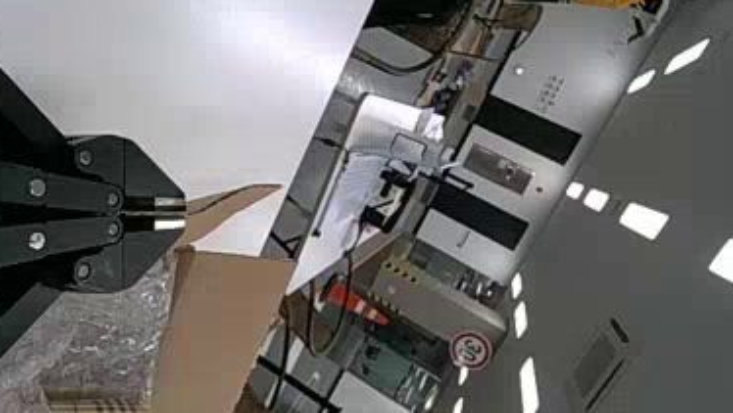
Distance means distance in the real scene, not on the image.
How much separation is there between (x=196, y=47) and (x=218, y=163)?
12.0cm

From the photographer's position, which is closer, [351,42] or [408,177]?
[351,42]

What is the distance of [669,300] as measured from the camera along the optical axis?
3.35m

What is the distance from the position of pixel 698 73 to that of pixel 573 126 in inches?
143.34

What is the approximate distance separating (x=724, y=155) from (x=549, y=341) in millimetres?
2833

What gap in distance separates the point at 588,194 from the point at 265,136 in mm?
7923

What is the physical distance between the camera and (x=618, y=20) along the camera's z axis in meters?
8.71

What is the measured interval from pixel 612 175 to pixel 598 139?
265.5cm

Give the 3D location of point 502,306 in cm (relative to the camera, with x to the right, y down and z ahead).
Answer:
(295.2, 218.0, 925.0)

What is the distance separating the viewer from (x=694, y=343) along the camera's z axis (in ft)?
9.17

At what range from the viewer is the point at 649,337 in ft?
10.97

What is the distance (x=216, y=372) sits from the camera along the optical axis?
0.960 ft

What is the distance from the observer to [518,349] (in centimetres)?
652.5

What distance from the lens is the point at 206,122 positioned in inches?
14.17

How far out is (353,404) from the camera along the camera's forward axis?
10.20 metres

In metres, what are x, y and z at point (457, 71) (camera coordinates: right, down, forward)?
(1.048, -1.563, 4.948)

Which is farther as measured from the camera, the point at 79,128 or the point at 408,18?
the point at 408,18

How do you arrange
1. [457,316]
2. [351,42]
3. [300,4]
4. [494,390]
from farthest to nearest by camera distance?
[457,316]
[494,390]
[351,42]
[300,4]

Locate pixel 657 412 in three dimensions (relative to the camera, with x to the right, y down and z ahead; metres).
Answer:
(1.898, 1.348, 2.772)

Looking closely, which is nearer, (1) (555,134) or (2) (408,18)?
(2) (408,18)

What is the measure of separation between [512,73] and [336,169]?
9358 mm

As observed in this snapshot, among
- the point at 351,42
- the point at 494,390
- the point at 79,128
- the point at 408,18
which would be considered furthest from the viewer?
the point at 494,390

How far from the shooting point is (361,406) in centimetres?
1016.1
